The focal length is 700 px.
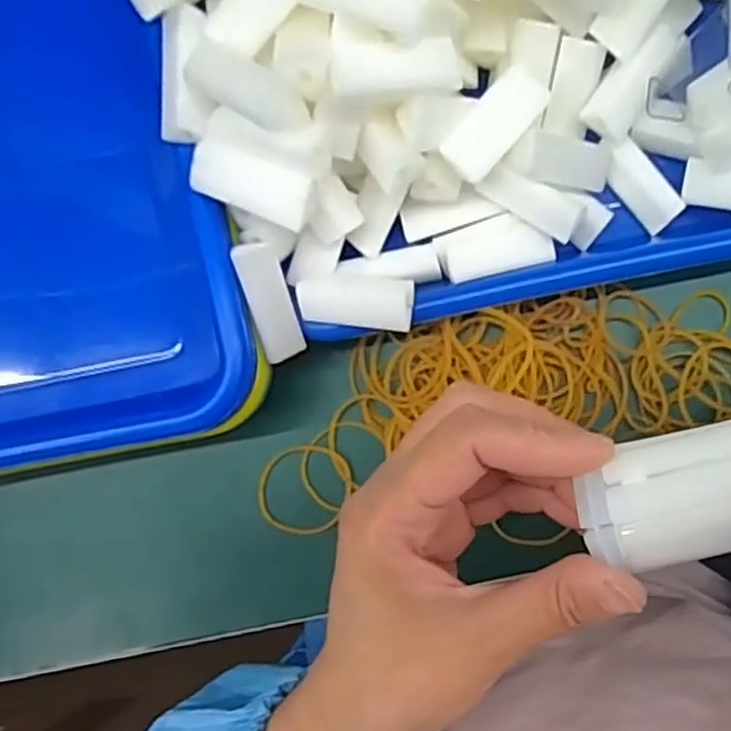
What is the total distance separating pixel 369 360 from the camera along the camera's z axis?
0.332m

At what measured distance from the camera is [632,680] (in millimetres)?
263

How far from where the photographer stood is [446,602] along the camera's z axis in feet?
0.658

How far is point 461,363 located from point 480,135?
0.093 metres

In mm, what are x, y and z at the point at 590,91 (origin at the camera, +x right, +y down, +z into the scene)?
(96, -110, 291)

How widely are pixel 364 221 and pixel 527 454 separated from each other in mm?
153

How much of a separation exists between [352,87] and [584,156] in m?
0.099

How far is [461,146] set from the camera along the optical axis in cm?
28.0

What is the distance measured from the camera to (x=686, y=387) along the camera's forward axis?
28.9 centimetres

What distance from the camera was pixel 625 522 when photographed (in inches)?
7.21

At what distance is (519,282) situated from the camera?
0.296 m

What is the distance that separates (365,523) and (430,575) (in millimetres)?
25

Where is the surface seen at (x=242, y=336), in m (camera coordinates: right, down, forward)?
(-0.044, -0.008, 0.298)

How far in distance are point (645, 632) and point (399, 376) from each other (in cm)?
16.8

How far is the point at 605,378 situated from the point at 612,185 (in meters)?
0.083

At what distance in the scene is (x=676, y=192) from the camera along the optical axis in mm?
290

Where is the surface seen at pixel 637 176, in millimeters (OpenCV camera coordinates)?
(119, -78, 294)

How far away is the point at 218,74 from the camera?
27.9 cm
